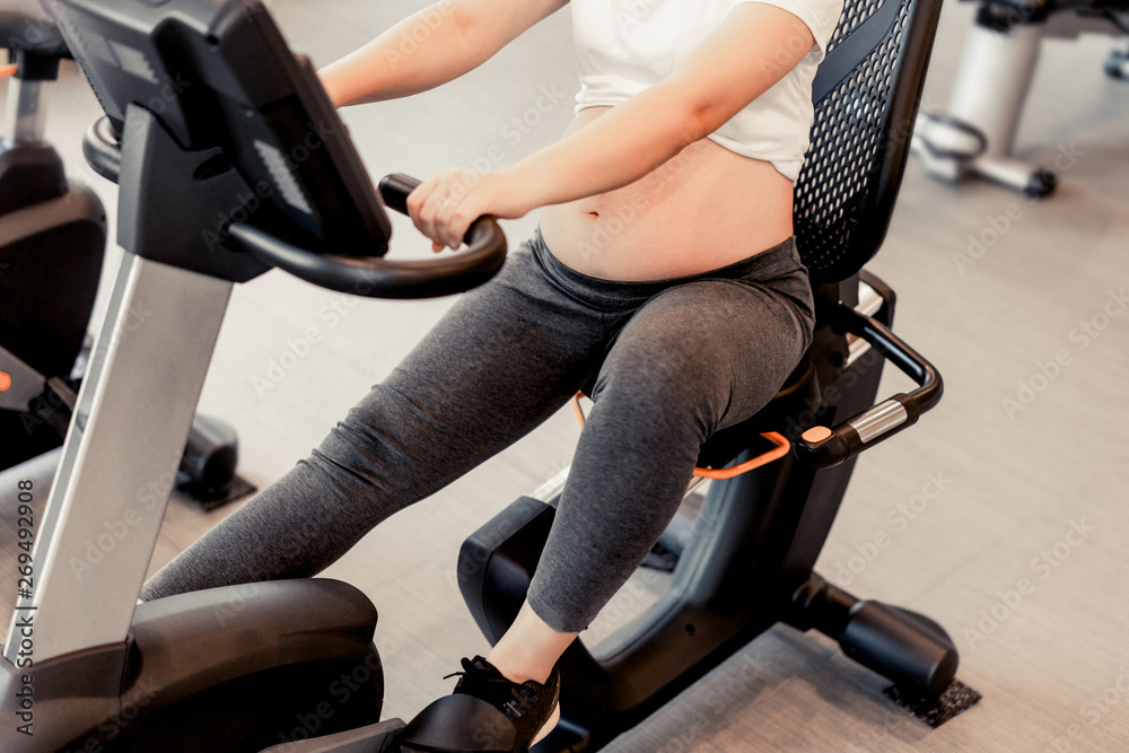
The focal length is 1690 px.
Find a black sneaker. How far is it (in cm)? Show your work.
Location: (512, 697)
Edges: (456, 672), (552, 717)
Apparent span = √((552 - 456)² + (717 - 672)²) = 106 px
True span ≈ 12.8 cm
Distance from the camera = focal length × true span / apparent span = 1690 × 12.8 / 106 = 204.1 cm
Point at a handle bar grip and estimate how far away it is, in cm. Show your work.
Location: (384, 269)
Edges: (233, 237), (504, 260)
Apparent span = √((504 - 233)² + (260 - 237)²) = 272 px
True span ≈ 26.5 cm
Distance from the camera = focal length × true span / apparent span = 1690 × 26.5 / 272 = 164.7 cm
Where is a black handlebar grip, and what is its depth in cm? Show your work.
Location: (881, 413)
Edges: (826, 467), (910, 348)
Apparent span = √((910 - 826)² + (467 - 348)²) = 146 px
True span ≈ 18.8 cm
Distance from the camera = focal length × true span / apparent span = 1690 × 18.8 / 146 = 217.6 cm
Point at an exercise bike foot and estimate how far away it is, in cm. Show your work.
Location: (880, 637)
Edges: (796, 592), (954, 675)
Apparent span = √((954 - 796)² + (675 - 592)²) = 178 px
True span ≈ 26.4 cm
Distance from the camera = focal length × true span / apparent span = 1690 × 26.4 / 178 = 250.7 cm
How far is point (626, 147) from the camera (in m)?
1.874
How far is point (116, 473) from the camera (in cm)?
179.1
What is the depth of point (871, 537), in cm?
286.0
